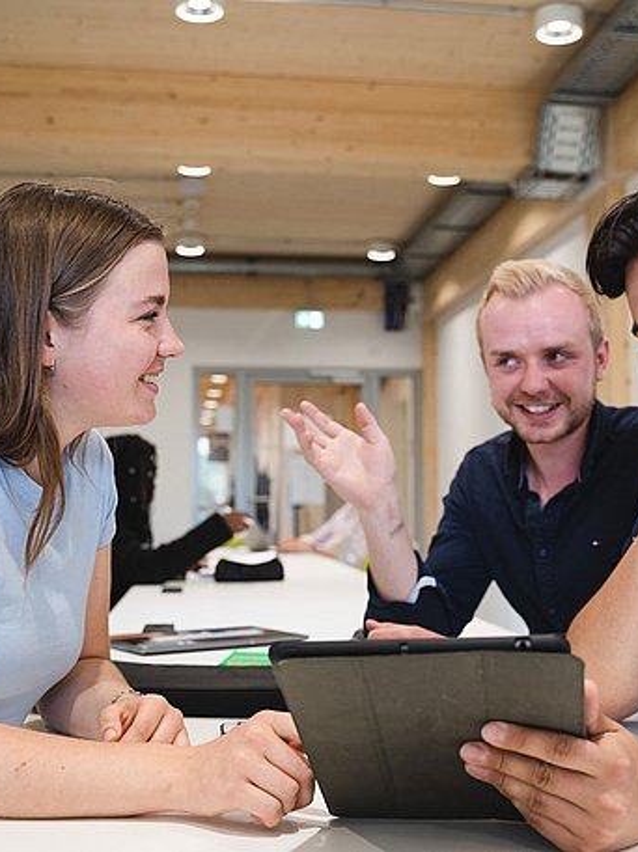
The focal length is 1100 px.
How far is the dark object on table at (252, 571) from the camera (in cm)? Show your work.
Endpoints: (214, 571), (283, 569)
True size ~ 27.9 cm
Size in the image = sqrt((283 - 214)**2 + (571 - 569)**2) = 69 px
Distance = focal length * true size / size in the image = 1100 * 27.9 / 69 = 444.8 cm
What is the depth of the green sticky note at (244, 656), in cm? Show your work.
Endpoints: (219, 663), (270, 660)
True size ~ 9.8 cm
Size in the image = sqrt((270 - 219)**2 + (663 - 660)**2) = 51 px
Distance = focal length * true size / size in the image = 1100 * 9.8 / 51 = 211.4 cm
